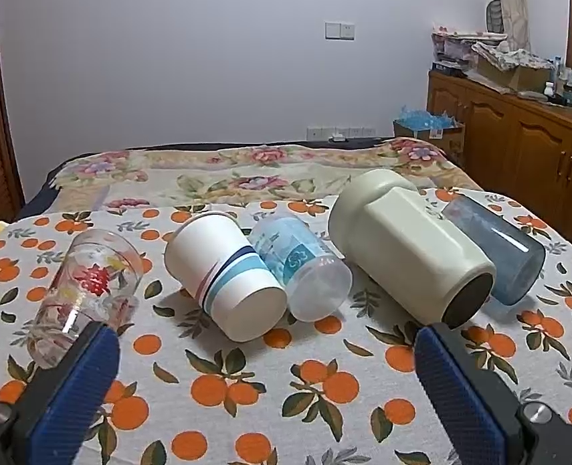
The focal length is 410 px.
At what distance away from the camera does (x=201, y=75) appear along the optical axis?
203.7cm

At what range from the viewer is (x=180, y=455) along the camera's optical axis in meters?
0.204

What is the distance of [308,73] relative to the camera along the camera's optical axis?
2147 mm

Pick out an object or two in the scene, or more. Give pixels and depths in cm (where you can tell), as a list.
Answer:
- blue translucent cup (496, 249)
- large cream mug (413, 254): 28.7 cm
- floral quilt (265, 166): 133.7 cm
- table (259, 453): 20.9 cm

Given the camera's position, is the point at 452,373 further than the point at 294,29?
No

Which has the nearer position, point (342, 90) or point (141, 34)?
point (141, 34)

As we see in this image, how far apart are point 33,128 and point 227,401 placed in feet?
7.562

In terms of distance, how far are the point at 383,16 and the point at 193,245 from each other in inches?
87.77

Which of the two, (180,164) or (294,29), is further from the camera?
(294,29)

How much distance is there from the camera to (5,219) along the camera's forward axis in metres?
1.058

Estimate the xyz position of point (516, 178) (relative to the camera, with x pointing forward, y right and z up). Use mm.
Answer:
(1630, 1040, 229)

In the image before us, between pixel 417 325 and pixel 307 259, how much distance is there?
10.7 centimetres

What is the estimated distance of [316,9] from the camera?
6.475 feet

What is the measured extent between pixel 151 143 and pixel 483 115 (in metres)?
1.767

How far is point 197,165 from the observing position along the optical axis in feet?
4.343

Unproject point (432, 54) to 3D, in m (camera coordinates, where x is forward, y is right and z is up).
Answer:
(2.212, 0.898, 1.065)

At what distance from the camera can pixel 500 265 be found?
32.2 centimetres

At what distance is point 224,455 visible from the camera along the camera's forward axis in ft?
0.679
